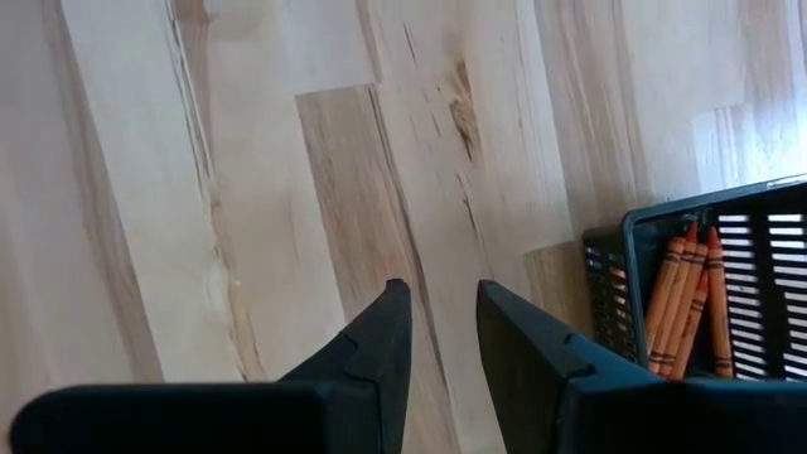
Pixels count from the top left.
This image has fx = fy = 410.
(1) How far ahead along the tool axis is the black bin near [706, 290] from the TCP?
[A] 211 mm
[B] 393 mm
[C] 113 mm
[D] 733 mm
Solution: [C] 113 mm
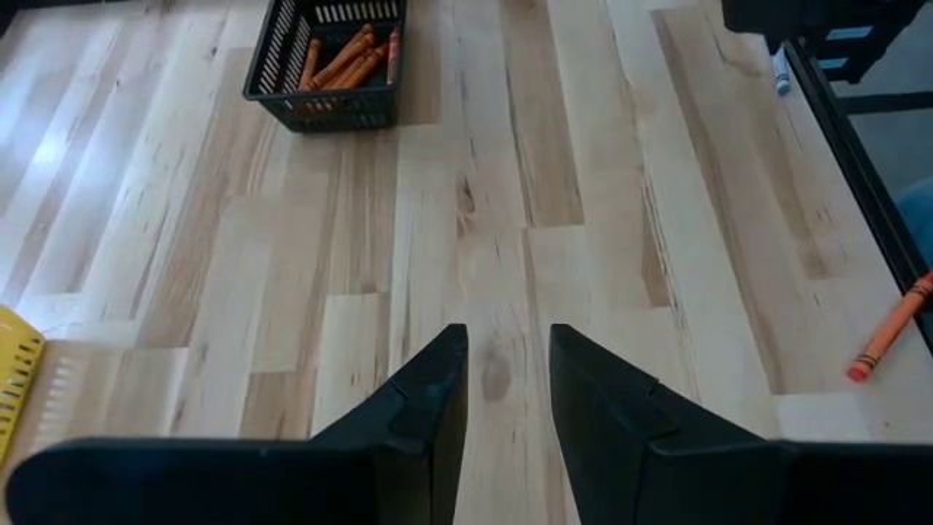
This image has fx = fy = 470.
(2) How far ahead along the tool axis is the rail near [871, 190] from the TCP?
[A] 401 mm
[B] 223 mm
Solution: [B] 223 mm
